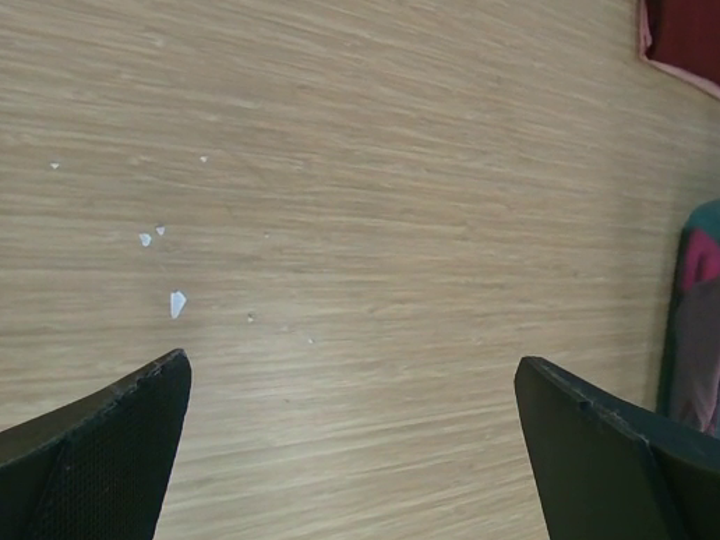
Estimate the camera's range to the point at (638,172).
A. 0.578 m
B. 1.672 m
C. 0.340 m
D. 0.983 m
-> A
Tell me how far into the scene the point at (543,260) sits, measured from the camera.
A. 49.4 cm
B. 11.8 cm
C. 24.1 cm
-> A
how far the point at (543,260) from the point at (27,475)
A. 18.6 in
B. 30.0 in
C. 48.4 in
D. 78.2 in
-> A
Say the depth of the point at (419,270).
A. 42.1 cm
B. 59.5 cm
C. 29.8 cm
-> A
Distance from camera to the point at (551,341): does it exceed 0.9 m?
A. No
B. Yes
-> A
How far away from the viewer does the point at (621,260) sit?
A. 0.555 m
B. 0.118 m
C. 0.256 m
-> A
